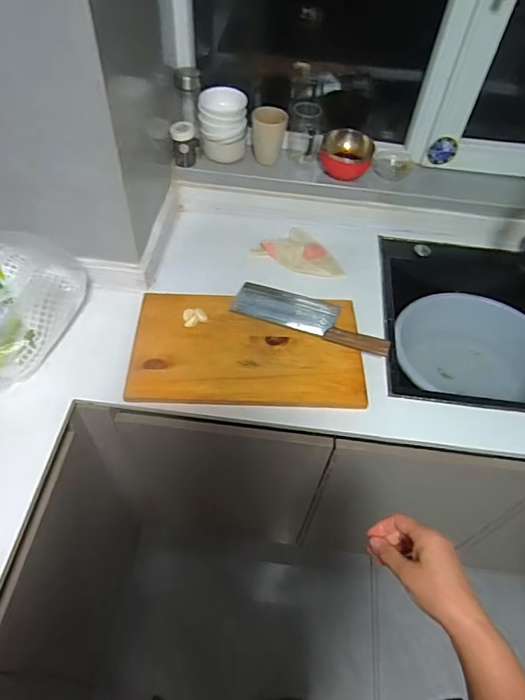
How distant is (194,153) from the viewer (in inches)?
42.22

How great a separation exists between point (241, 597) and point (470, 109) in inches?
55.09

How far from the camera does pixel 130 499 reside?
4.625ft

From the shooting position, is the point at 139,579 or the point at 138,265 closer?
the point at 138,265

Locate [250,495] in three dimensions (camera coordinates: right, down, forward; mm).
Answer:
(-38, 453, 1484)

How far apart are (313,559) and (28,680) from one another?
2.587 feet

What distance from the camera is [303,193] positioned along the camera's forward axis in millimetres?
1149

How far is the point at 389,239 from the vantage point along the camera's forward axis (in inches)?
43.09

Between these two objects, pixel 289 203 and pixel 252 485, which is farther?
pixel 252 485

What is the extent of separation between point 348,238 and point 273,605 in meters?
1.067

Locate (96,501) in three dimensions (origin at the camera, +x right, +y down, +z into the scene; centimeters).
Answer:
(-47.7, 43.5, 136.8)

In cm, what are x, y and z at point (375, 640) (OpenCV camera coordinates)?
(29.9, 76.9, 126.4)

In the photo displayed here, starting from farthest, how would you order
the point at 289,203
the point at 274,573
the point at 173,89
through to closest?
the point at 274,573 > the point at 289,203 > the point at 173,89

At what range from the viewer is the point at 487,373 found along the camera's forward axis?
1.065 meters

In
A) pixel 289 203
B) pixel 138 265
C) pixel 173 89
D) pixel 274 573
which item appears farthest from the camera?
pixel 274 573

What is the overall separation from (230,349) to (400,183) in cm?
59.0

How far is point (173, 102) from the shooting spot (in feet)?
3.360

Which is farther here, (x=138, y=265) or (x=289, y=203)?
(x=289, y=203)

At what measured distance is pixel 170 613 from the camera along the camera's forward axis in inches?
54.60

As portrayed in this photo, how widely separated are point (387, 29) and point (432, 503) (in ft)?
4.701

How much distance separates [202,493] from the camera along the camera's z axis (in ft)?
4.856

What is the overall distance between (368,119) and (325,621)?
4.456 feet

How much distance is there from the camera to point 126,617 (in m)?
1.347
